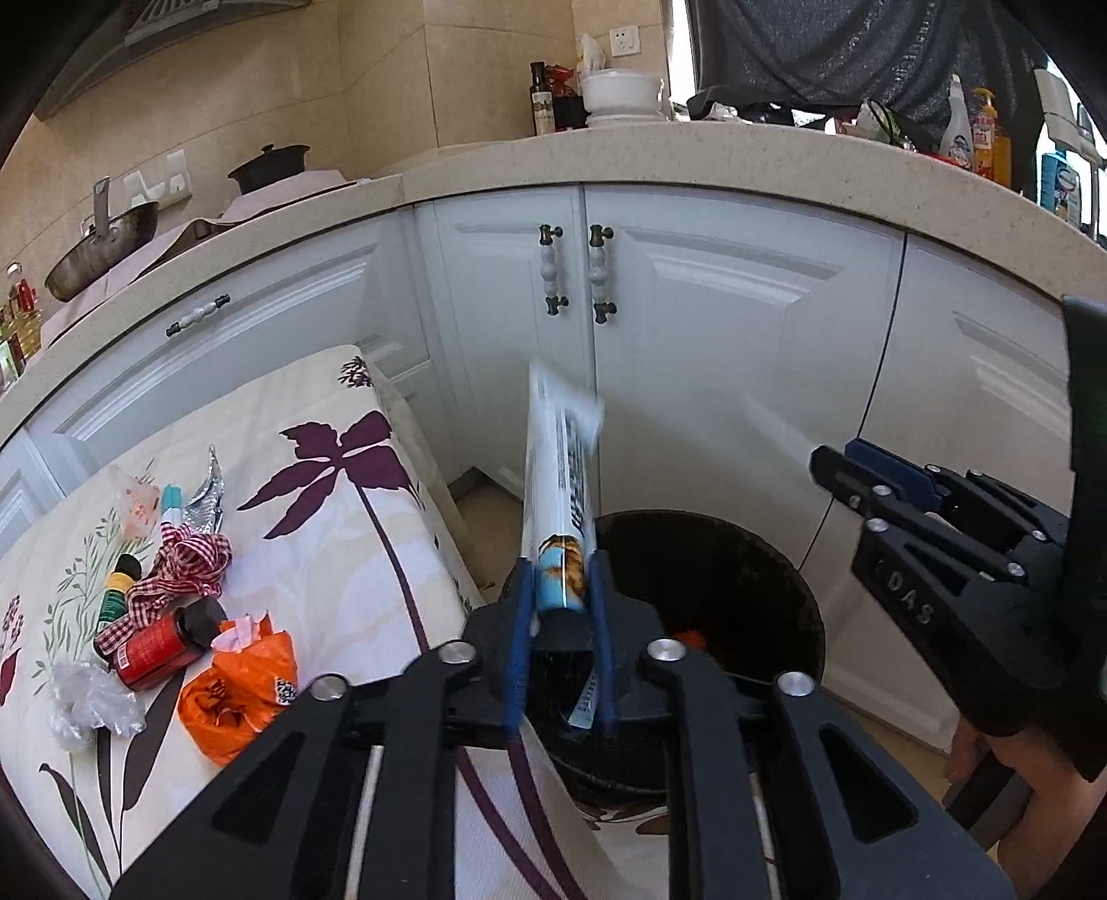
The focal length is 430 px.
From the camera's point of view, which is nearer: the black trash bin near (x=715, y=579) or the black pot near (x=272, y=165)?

the black trash bin

